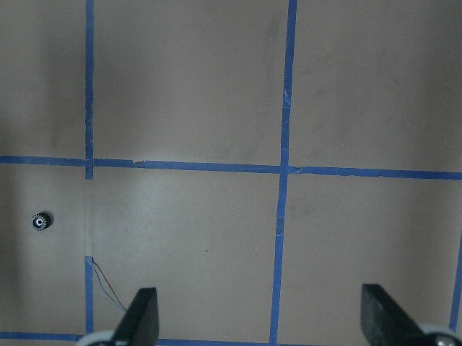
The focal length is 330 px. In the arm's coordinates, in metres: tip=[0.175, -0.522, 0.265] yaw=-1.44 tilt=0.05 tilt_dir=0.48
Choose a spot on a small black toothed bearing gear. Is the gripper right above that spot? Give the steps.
Small black toothed bearing gear: at (42, 221)
Spot straight below the gripper: (246, 208)
Gap right in the image: about -0.262 m
Gap up in the image: about -0.012 m
Image right, in the arm's axes = (cos(yaw), sin(yaw)) = (cos(-1.44), sin(-1.44)) = (0.130, -0.991)
Image up, in the arm's axes = (-sin(yaw), cos(yaw)) = (0.991, 0.130)
Move = gap right * image right + gap up * image up = -0.262 * (0.130, -0.991) + (-0.012) * (0.991, 0.130) = (-0.046, 0.258) m
New position = tip + move = (0.175, -0.522) + (-0.046, 0.258) = (0.129, -0.264) m
Length of the move = sqrt((-0.046)^2 + 0.258^2) = 0.262 m
Lined up (within 0.02 m)? 0.262 >= 0.02, so no
